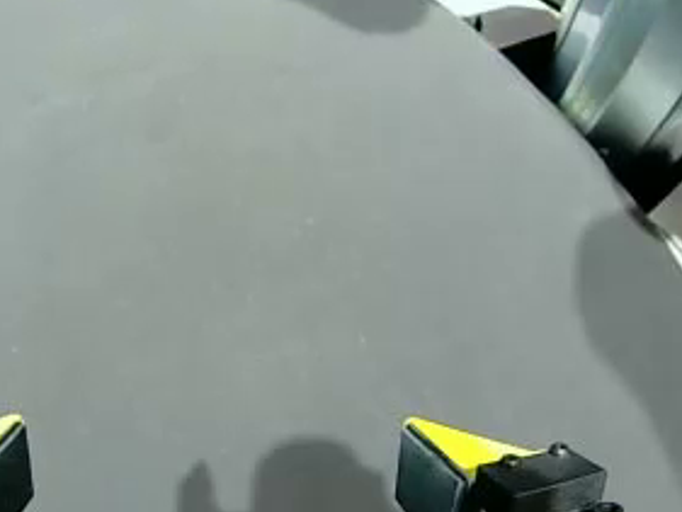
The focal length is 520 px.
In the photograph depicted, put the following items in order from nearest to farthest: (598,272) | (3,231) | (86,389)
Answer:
(86,389), (3,231), (598,272)

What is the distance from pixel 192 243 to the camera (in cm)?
37.3

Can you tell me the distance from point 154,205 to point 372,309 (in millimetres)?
186

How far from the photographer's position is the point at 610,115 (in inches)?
28.95

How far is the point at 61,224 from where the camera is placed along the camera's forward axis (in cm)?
36.3

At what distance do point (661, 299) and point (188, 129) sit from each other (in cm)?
45.8

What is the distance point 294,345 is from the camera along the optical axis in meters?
0.348

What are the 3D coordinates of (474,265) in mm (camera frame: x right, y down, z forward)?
(106, 8, 397)

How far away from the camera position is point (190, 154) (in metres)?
0.410

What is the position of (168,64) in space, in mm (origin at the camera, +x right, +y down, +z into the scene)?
(-164, -189, 459)

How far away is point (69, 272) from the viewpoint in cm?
34.6

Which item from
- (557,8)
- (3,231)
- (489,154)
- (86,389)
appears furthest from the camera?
(557,8)

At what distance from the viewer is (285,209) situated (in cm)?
39.7

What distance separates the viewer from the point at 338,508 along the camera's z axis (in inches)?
11.84

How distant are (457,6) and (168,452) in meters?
0.951

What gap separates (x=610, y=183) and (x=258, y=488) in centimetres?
42.1

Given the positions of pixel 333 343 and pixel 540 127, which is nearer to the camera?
pixel 333 343

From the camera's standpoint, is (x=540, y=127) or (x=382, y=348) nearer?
(x=382, y=348)

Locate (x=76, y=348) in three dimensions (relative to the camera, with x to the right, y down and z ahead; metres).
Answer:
(-0.182, 0.066, 0.321)

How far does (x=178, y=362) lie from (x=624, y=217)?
42.0 cm

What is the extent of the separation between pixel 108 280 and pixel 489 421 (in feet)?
0.964

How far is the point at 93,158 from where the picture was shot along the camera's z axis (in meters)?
0.396
